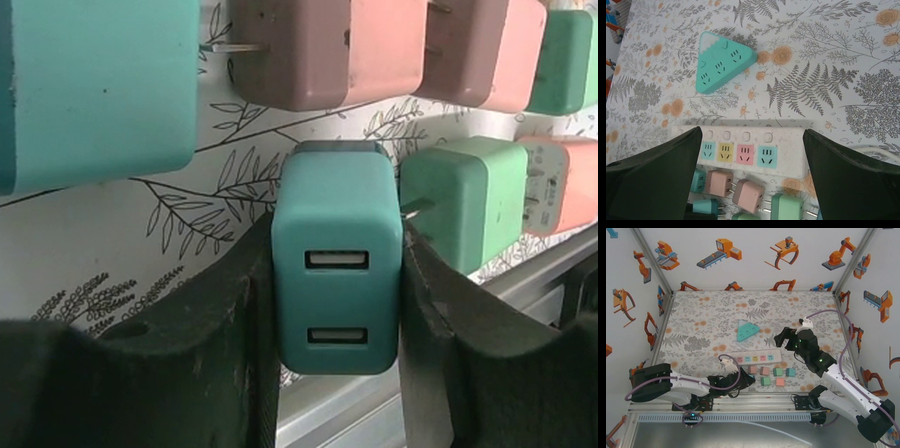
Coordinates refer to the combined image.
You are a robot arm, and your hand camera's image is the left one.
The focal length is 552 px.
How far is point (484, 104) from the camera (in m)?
0.173
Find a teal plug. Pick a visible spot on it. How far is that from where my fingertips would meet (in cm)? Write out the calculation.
Where the fingertips would meet: pixel (337, 226), depth ≈ 14.9 cm
Teal plug: pixel (336, 240), depth ≈ 10.6 cm
Forward = object depth - fingertip depth = 10.6 - 14.9 = -4.3 cm
Right of the fingertips ≈ -0.1 cm
Down from the fingertips ≈ -0.3 cm
Total distance = √(forward² + right² + down²) = √((-4.3)² + (-0.1)² + (-0.3)²) = 4.3 cm
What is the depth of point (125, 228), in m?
0.123
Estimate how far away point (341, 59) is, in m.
0.123
